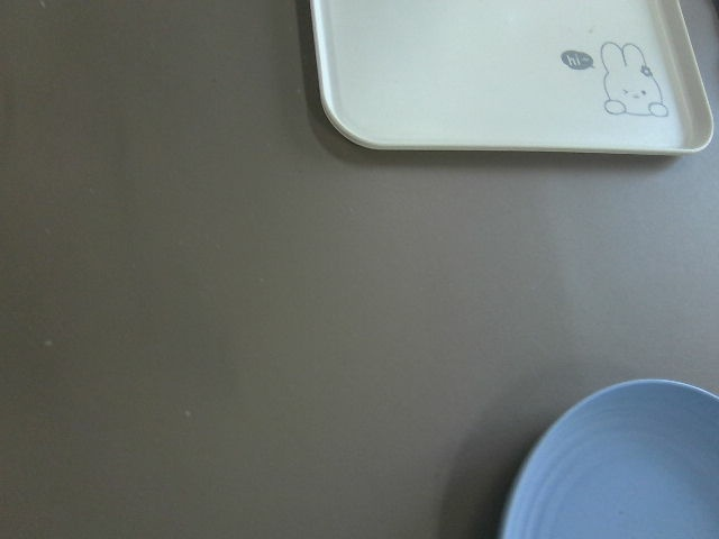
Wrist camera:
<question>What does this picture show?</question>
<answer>It shows a pale tray decorated with a cartoon rabbit and part of a round blue dish, both resting on a dull brownish-grey surface.</answer>
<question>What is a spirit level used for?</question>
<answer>A spirit level is used to check whether a surface is perfectly horizontal or vertical.</answer>
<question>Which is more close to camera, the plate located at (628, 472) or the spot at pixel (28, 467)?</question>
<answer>Out of the plate located at (628, 472) and the spot at pixel (28, 467), closest to the camera is the spot at pixel (28, 467).</answer>
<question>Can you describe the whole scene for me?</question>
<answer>The photo looks down on a plain grey-brown surface that is mostly empty. A white tray with rounded corners is at the top, with a small bunny drawing and a speech bubble saying hi. Part of a round blue dish is visible in the bottom right corner.</answer>
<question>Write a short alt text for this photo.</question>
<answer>A white tray with a bunny drawing and a round blue dish sit on a plain grey-brown surface.</answer>
